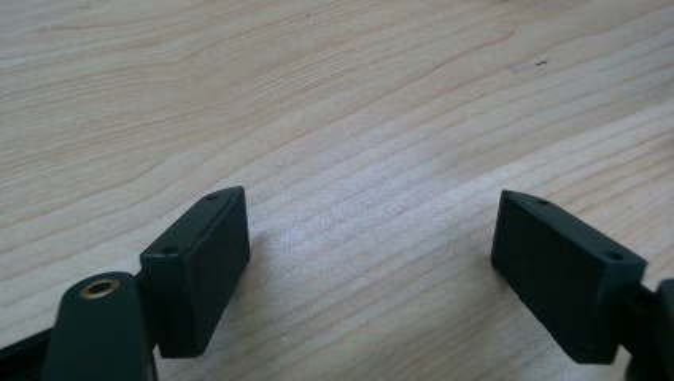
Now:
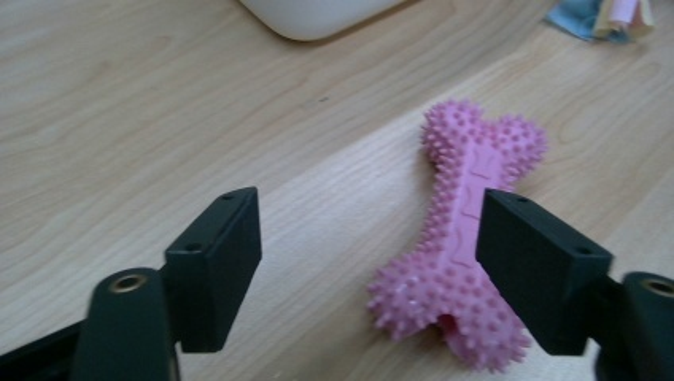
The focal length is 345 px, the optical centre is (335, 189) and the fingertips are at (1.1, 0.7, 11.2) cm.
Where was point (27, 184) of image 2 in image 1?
[143, 108]
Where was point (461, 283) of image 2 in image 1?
out of view
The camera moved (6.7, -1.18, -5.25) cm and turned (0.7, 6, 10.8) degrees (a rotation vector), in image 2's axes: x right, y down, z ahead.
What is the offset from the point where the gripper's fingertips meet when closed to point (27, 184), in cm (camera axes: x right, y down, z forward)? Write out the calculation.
Same point in image 1: (143, 108)
Lens distortion: small
Without the rotation = (143, 108) rotated by (-0.7, -6, -10.8) degrees = (81, 150)
Shift in x = 81 − 27 = 54 px
Pixels from centre = 81 − 335 = -254 px
Depth = (focal length × move right − pixels from centre × move ahead) ÷ shift = (345 × 6.7 − (-254) × (-5.25)) ÷ 54 = (2311.5 − 1333.5) ÷ 54 = 978 ÷ 54 = 18.1 cm
Right of the camera = (x − centre x) × depth ÷ focal length = (27 − 335) × 18.1 ÷ 345 = -16.2 cm
Down from the camera = (y − centre y) × depth ÷ focal length = (184 − 189) × 18.1 ÷ 345 = -0.3 cm
From the fingertips = (right, down, depth) − fingertips = (-16.2, -0.3, 18.1) − (1.1, 0.7, 11.2) = (-17.3, -1.0, 6.9) cm
Would the fingertips close on that exact spot? no
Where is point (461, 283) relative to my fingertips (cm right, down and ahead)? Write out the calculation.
Same point in image 1: out of view, so can't triangulate
Depth by eye ≈ 12.3 cm
Right of the camera = (x − centre x) × depth ÷ focal length = (461 − 335) × 12.3 ÷ 345 = 4.5 cm
Down from the camera = (y − centre y) × depth ÷ focal length = (283 − 189) × 12.3 ÷ 345 = 3.4 cm
From the fingertips = (right, down, depth) − fingertips = (4.5, 3.4, 12.3) − (1.1, 0.7, 11.2) = (3.4, 2.7, 1.1) cm
Would the fingertips close on that exact spot? no
